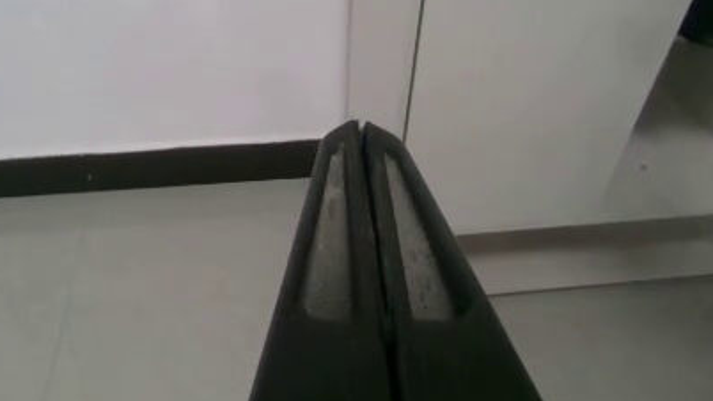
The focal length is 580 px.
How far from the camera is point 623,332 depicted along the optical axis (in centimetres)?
77.0

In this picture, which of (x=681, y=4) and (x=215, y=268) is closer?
(x=681, y=4)

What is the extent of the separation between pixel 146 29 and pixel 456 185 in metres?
0.421

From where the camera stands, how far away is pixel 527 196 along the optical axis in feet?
2.130

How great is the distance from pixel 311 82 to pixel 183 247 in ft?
0.933

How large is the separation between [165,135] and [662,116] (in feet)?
2.261

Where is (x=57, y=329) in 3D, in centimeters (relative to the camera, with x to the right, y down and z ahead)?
(-36.4, 15.7, 68.6)

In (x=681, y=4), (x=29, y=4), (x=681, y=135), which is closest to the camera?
(x=681, y=4)

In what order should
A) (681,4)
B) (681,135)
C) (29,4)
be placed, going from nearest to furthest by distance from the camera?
(681,4) → (29,4) → (681,135)

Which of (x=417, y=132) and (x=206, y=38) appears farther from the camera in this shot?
(x=206, y=38)

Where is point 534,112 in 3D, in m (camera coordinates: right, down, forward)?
(0.170, -0.085, 0.565)

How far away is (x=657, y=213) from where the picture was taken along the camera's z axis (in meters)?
0.724

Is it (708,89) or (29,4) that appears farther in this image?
(708,89)

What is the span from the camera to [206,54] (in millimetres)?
726

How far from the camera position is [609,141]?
61.6cm

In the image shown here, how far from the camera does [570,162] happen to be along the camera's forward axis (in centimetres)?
62.7

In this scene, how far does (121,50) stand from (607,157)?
0.584 meters

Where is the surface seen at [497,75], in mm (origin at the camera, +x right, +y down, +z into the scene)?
(125, -113, 524)

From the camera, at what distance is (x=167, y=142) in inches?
31.44

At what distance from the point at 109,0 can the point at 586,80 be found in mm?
536

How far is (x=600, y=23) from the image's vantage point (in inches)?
20.07

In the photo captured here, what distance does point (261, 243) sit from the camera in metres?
0.794

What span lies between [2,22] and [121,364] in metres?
0.431
